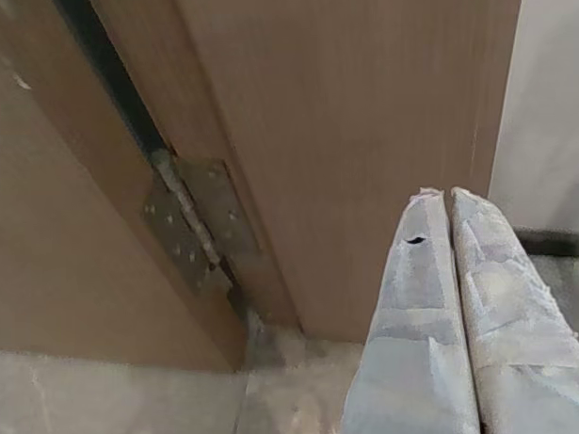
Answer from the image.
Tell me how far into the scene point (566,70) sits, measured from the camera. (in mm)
~535 millimeters.
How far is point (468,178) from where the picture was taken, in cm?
~43 centimeters.
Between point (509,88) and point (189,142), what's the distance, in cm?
~30 centimeters.
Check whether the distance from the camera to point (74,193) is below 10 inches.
No.
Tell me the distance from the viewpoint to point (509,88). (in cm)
~57 centimeters.
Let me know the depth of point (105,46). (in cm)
~42 centimeters.
